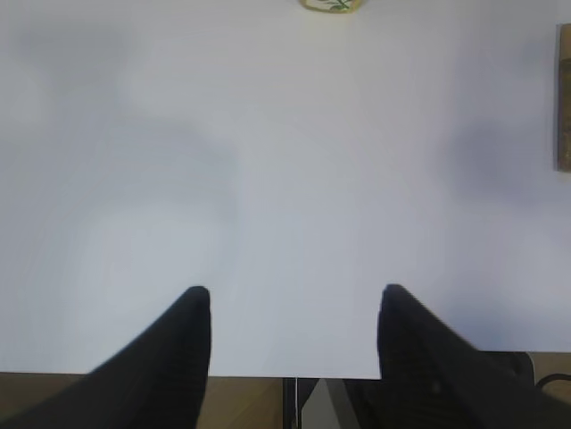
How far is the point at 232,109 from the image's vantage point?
382 mm

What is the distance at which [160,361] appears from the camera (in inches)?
3.20

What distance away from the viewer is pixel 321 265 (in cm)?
37.4

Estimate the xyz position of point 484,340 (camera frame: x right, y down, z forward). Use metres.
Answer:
(0.167, 0.116, 0.371)

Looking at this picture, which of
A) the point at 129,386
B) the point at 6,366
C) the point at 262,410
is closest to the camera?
the point at 129,386

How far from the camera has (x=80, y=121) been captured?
37.9 cm

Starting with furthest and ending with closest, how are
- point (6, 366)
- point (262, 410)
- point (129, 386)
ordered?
point (262, 410), point (6, 366), point (129, 386)

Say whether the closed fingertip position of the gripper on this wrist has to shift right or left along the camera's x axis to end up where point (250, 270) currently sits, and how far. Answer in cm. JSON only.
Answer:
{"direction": "left", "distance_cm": 3.2}

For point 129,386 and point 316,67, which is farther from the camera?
point 316,67

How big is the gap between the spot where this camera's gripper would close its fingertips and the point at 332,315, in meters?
0.261

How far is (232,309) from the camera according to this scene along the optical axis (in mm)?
370

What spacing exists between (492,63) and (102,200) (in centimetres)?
35.7

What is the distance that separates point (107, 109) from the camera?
14.96 inches

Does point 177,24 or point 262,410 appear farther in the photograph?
point 262,410

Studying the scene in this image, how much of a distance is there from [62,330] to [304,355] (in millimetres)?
202

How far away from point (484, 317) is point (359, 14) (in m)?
0.281

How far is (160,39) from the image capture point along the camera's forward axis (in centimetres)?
38.5

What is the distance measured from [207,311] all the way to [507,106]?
0.362 meters

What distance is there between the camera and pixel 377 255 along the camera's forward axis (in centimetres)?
37.5

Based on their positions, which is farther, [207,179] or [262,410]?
[262,410]

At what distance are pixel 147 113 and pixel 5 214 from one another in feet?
0.478

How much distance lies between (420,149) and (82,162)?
29.0 cm

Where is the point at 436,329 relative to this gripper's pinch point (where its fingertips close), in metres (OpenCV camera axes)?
(0.030, -0.005, -0.027)

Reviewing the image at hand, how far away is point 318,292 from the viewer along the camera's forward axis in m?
0.372

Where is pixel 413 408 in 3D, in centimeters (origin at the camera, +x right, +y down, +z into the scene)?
(2.7, 4.4, 9.3)

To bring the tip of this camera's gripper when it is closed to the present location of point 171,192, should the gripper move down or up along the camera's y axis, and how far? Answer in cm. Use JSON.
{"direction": "up", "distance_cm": 3.9}

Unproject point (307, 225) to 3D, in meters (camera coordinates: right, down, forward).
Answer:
(0.019, 0.021, 0.376)
